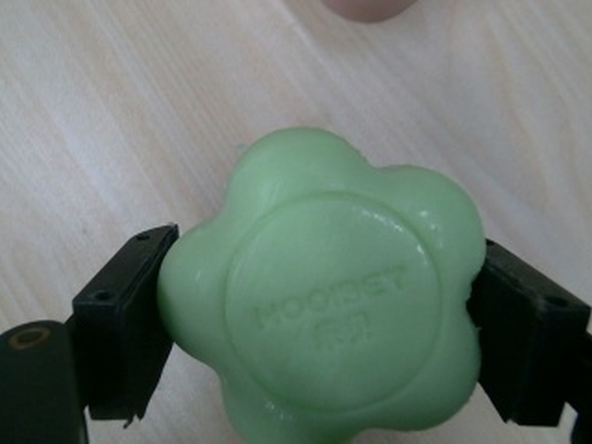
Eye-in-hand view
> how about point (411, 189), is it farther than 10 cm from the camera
no
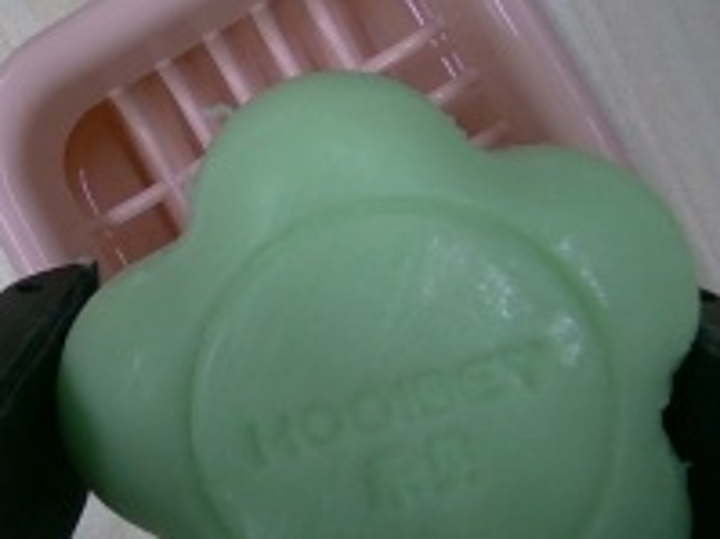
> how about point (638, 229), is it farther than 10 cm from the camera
no
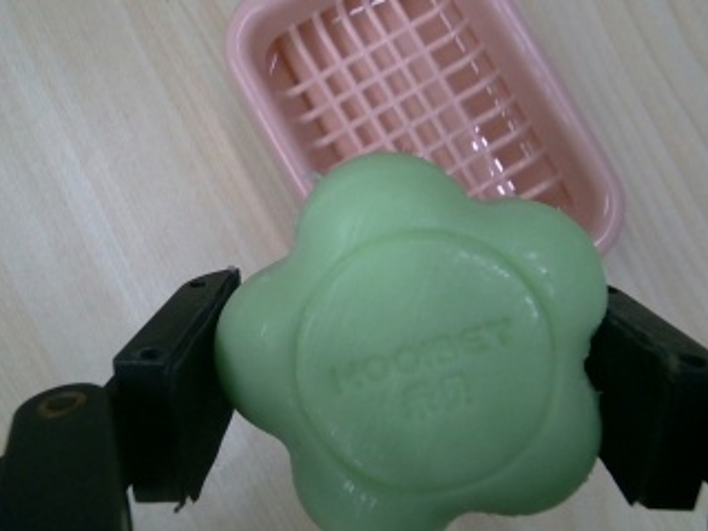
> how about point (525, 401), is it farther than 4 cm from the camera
yes
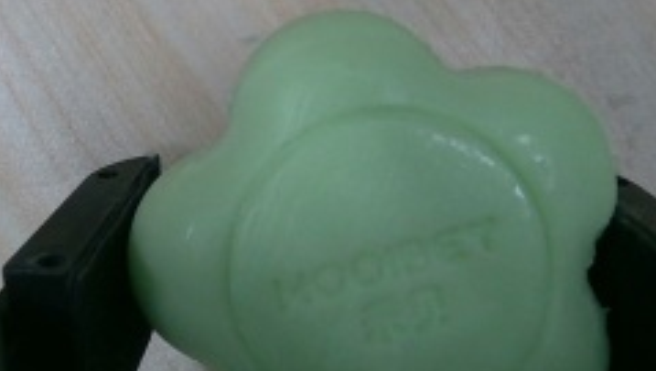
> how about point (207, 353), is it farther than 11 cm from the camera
no
